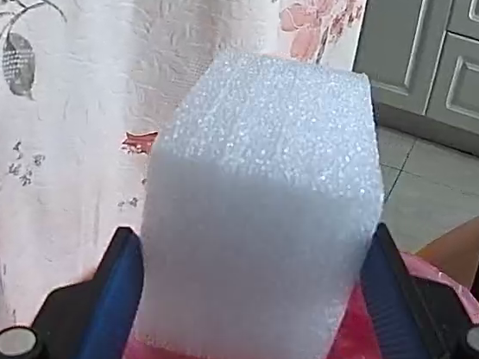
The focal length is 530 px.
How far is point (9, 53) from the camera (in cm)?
20.3
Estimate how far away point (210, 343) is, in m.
0.13
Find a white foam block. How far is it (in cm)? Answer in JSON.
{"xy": [266, 189], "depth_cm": 11.1}
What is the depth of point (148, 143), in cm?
30.6
